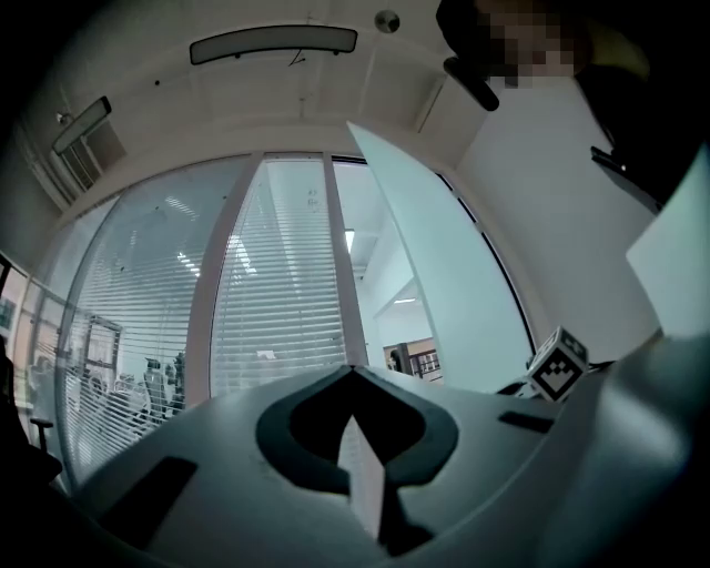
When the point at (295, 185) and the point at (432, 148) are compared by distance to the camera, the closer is the point at (295, 185).
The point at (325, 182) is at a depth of 752 millimeters.
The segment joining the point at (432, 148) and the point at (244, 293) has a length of 2178 millimeters.
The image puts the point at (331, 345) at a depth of 437 millimeters.
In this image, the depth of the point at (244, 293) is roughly 448 millimeters.
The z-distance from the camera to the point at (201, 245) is 475 millimeters.
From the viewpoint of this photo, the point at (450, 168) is 1259 millimeters away.
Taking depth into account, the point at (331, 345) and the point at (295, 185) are 729 millimeters apart.
